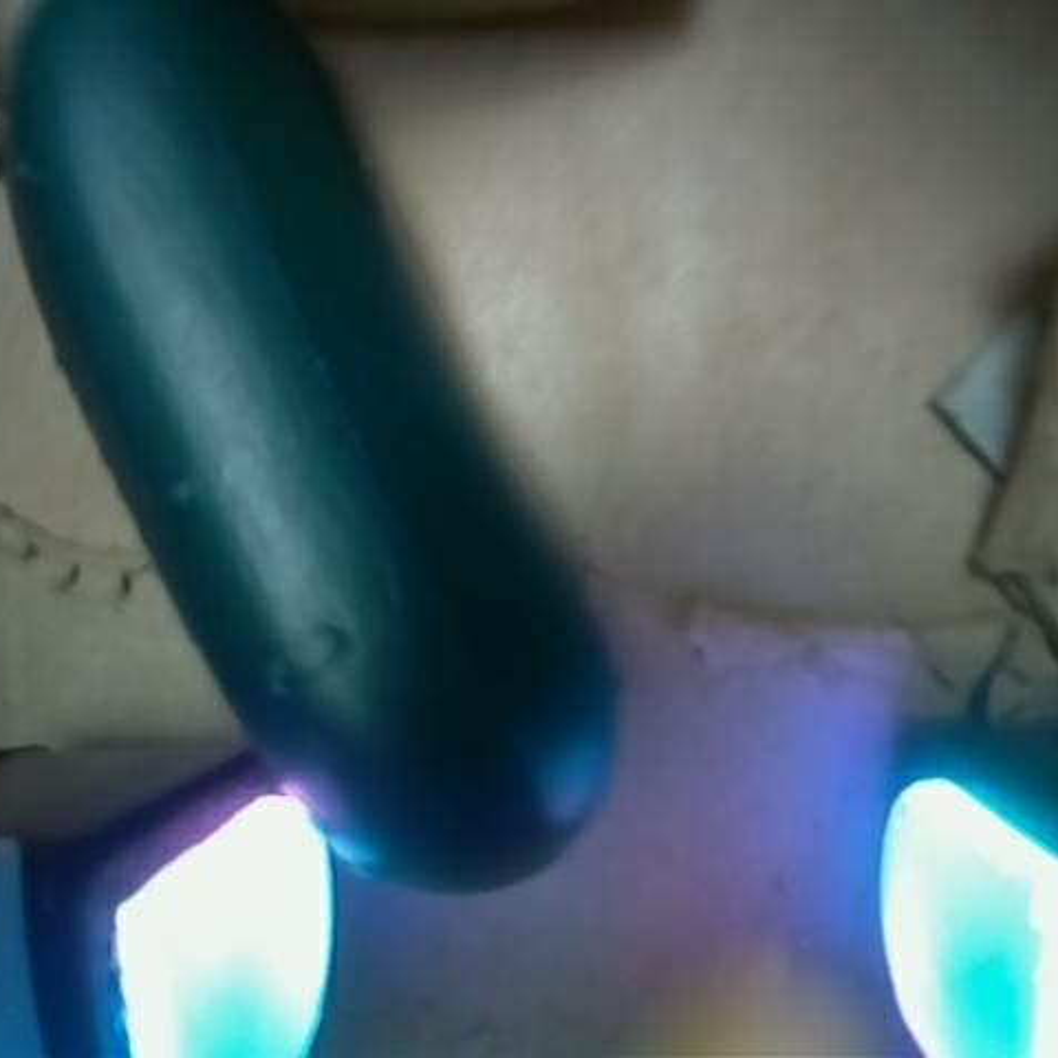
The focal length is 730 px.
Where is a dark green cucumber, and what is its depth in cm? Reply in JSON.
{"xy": [389, 622], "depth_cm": 4.5}
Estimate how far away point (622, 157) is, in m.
0.060
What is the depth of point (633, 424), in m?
0.062
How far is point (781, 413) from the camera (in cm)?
6.0
